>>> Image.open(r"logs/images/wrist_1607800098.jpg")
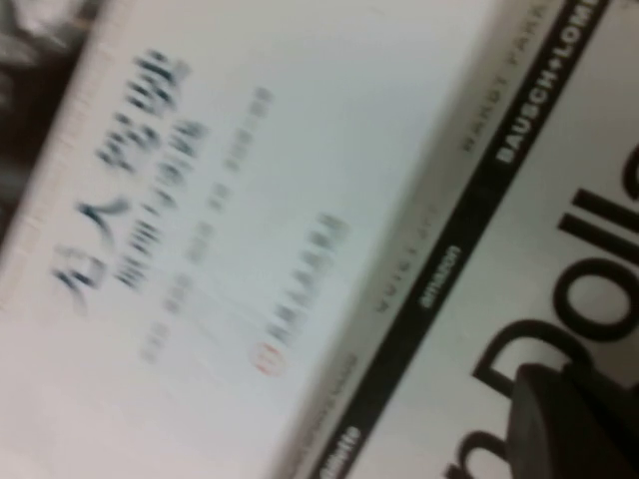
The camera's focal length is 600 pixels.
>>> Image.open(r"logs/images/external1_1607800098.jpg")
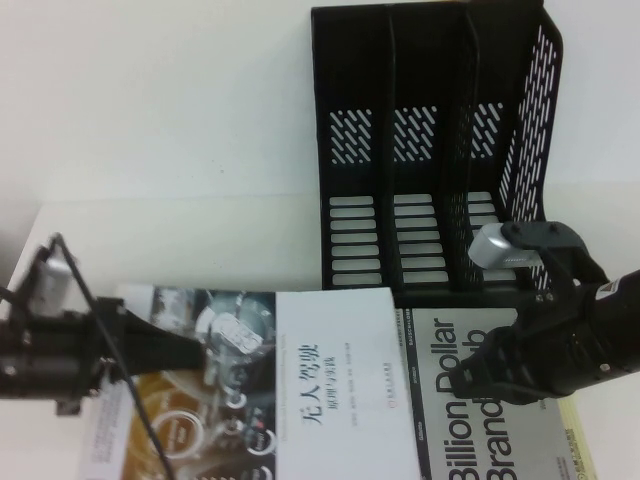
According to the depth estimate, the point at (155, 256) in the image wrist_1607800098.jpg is 16.8 centimeters from the camera.
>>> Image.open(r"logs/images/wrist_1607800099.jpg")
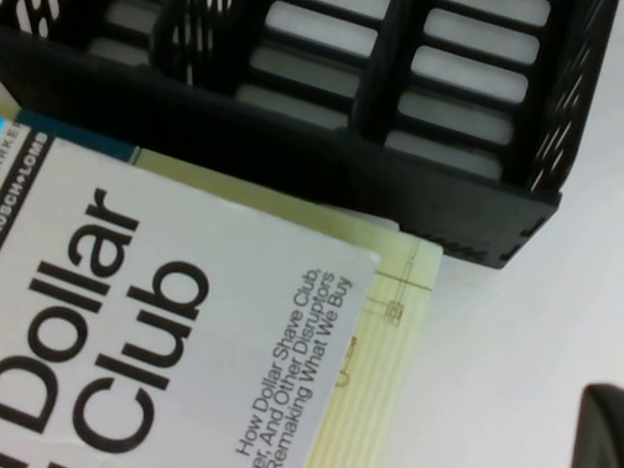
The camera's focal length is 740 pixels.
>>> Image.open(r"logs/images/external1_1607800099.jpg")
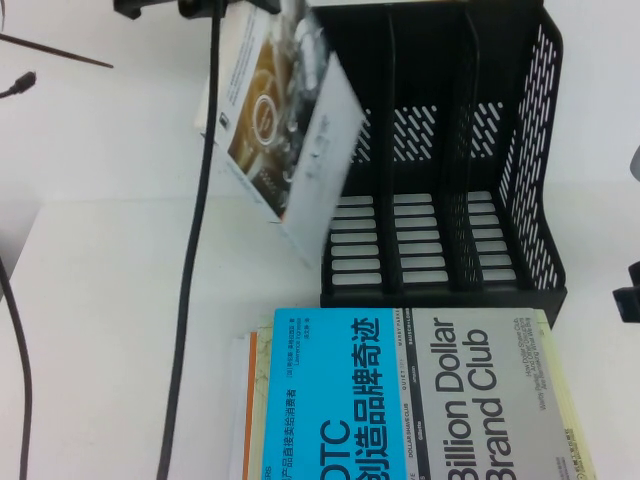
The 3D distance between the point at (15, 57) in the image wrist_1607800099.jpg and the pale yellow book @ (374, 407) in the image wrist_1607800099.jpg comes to 19.6 centimeters.
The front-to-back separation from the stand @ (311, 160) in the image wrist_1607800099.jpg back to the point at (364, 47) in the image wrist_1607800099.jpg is 9.5 centimeters.
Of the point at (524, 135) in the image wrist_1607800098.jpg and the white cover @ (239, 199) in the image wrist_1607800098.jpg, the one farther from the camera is the white cover @ (239, 199) in the image wrist_1607800098.jpg.
